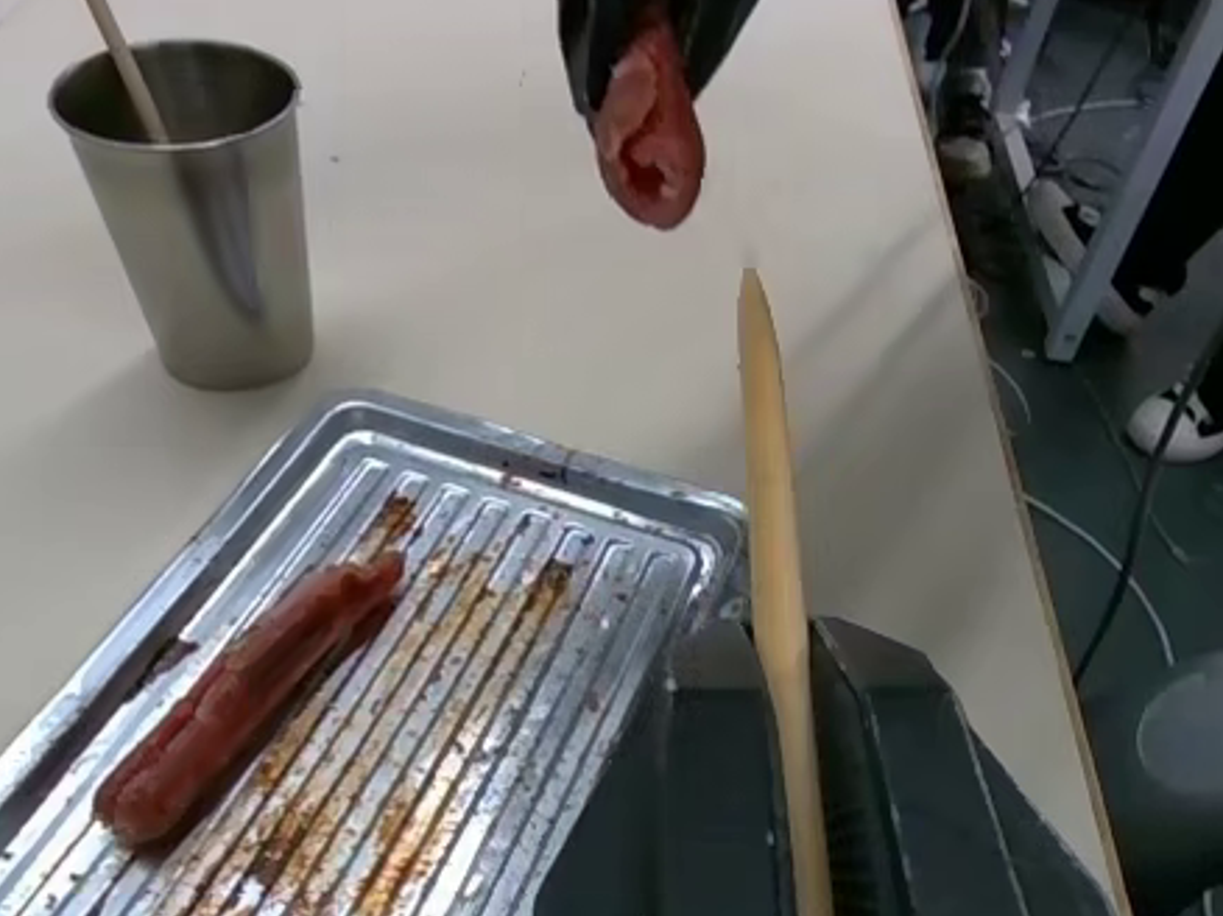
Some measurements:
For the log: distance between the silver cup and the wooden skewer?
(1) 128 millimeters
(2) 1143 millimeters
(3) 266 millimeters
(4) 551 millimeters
(3)
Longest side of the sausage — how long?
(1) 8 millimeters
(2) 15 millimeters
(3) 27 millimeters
(3)
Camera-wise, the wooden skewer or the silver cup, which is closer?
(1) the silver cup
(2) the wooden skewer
(2)
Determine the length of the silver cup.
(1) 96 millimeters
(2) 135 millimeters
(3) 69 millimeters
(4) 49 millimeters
(1)
